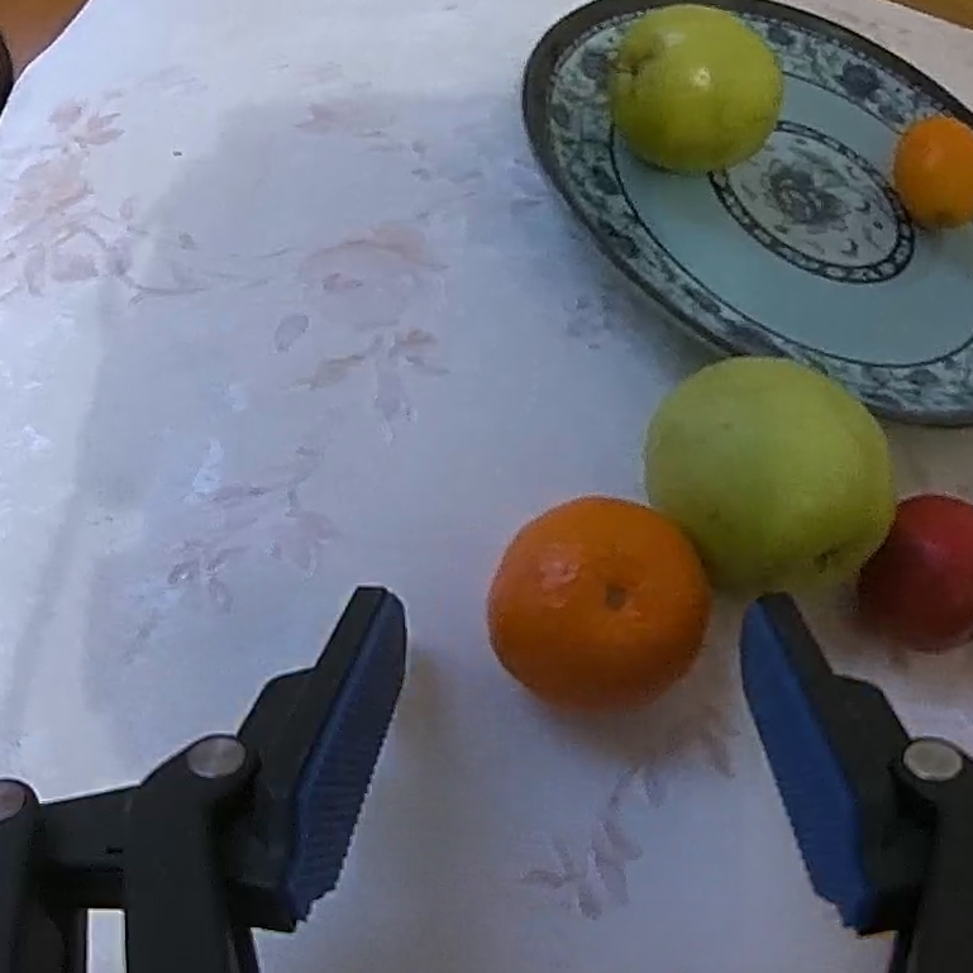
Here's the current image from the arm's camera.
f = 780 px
Q: Which side of the photo is the green apple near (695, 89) on, left or right?
A. left
B. right
A: B
Q: Suppose the photo is turned upside down. Does the orange near (596, 596) end up nearer the bottom than the green apple?
A. yes
B. no
A: B
Q: Is a rightward sweep from the image centre the one that risks meeting the green apple?
A. no
B. yes
A: B
Q: With two side-by-side cameras at this spot, which would have the bigger pixel offset between views: the green apple or the orange near (596, 596)?
A. the green apple
B. the orange
A: B
Q: Under the rule 'ignore the green apple unless it is the nearer of it and the orange near (596, 596) to the lens', is the green apple ignored?
A. no
B. yes
A: B
